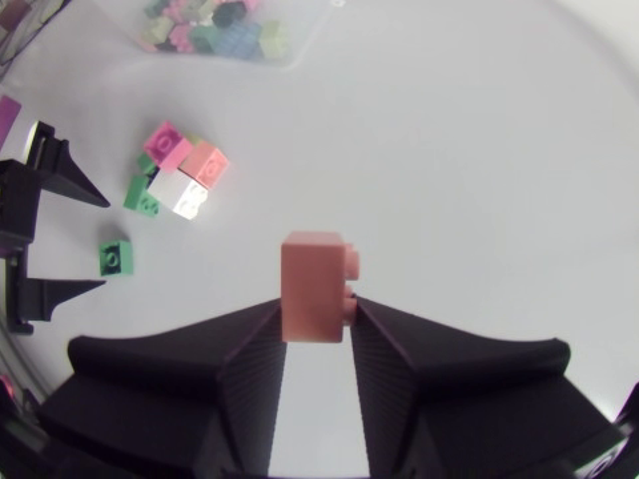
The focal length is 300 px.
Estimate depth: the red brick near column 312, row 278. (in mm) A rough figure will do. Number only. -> 85
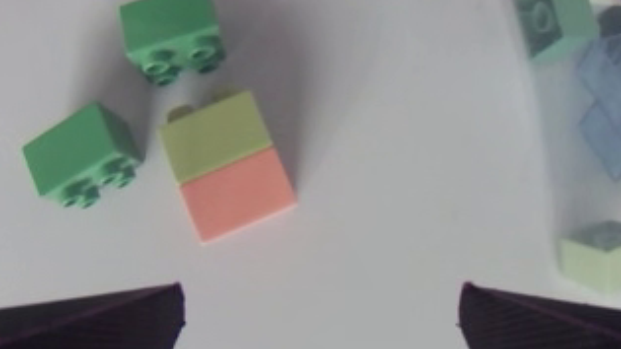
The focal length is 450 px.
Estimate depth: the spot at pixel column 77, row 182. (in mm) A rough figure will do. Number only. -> 129
